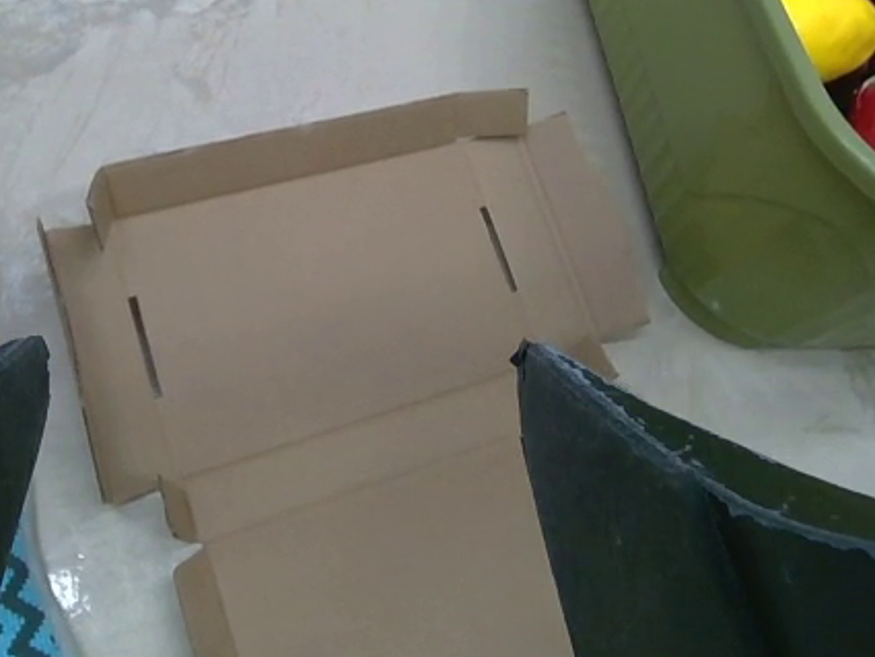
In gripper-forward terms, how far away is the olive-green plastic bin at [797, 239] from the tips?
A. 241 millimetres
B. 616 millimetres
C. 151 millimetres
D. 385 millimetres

C.

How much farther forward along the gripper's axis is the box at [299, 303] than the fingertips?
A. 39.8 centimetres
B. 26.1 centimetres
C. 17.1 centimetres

C.

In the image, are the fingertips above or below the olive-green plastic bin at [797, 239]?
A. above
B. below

B.

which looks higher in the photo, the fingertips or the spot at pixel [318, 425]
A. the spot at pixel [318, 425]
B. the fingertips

B.

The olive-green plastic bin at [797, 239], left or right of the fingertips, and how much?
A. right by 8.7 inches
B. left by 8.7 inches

A.

